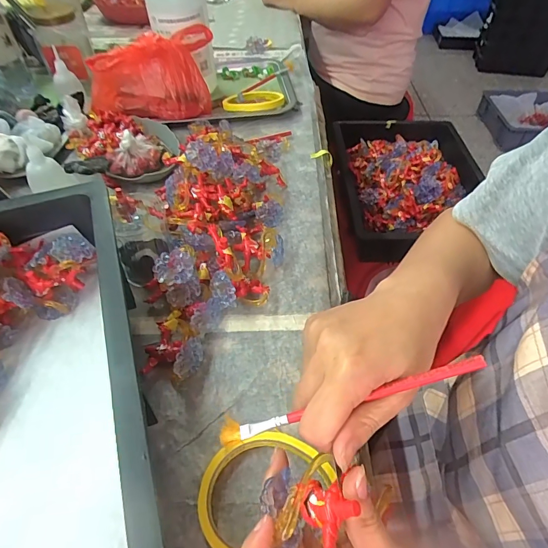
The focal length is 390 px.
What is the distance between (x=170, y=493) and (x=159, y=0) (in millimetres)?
638

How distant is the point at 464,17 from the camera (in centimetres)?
219.1

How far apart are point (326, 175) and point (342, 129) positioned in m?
0.482

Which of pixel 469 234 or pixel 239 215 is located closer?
pixel 469 234

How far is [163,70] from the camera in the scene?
1.875 feet

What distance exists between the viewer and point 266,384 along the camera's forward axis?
1.105ft

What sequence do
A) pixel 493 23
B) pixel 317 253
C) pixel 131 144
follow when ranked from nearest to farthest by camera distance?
pixel 317 253 → pixel 131 144 → pixel 493 23

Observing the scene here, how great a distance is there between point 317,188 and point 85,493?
406mm

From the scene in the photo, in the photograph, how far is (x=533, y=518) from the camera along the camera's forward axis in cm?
21.5

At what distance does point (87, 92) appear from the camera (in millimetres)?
675

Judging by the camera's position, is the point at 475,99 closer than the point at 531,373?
No

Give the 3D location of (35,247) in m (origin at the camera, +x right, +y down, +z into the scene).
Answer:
(-0.237, -0.026, 0.384)

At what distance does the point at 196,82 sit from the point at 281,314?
0.397 m

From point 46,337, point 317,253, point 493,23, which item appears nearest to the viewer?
point 46,337

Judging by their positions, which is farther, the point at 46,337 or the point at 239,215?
the point at 239,215

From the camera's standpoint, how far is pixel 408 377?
20.9cm

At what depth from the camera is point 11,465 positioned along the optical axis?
11.32 inches

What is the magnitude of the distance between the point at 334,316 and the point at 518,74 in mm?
2479

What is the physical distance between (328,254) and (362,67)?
0.788 metres

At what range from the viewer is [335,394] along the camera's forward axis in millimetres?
202

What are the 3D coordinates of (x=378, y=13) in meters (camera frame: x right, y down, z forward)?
(0.236, -0.586, 0.870)

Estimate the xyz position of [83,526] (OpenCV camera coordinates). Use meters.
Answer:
(-0.132, 0.174, 0.267)

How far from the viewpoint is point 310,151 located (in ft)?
1.867
